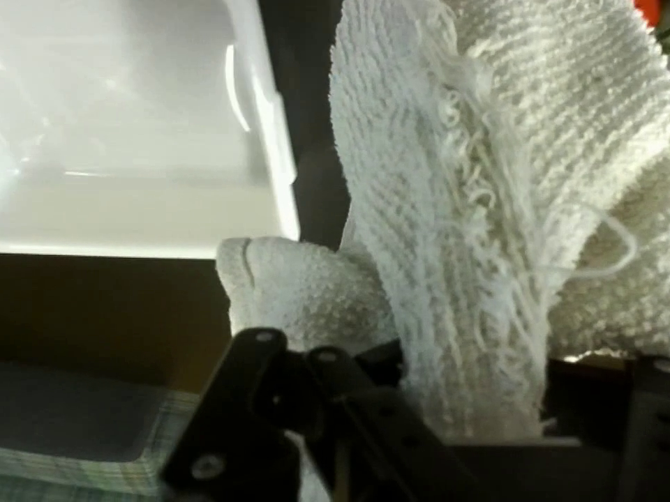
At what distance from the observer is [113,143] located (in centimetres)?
53.5

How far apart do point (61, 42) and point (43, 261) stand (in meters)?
0.353

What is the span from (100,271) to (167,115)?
0.303 m

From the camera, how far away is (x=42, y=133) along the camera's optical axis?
0.536 metres

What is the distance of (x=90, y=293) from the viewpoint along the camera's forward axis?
2.452ft

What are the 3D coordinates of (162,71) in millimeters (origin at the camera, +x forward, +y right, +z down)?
(463, -154, -161)

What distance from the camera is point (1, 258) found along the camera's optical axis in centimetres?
70.2

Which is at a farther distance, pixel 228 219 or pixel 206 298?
pixel 206 298

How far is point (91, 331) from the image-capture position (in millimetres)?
827

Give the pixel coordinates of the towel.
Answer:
(491, 209)

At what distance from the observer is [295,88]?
1.514 feet

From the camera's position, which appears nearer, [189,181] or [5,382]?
[189,181]

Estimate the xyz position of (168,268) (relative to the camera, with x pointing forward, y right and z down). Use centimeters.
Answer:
(68.2, -22.0, 2.4)

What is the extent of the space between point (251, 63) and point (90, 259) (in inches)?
16.96

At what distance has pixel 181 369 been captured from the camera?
2.937ft

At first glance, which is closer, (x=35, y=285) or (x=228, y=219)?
(x=228, y=219)

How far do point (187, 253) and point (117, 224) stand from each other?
8.9 cm

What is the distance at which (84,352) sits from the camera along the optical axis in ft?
2.895
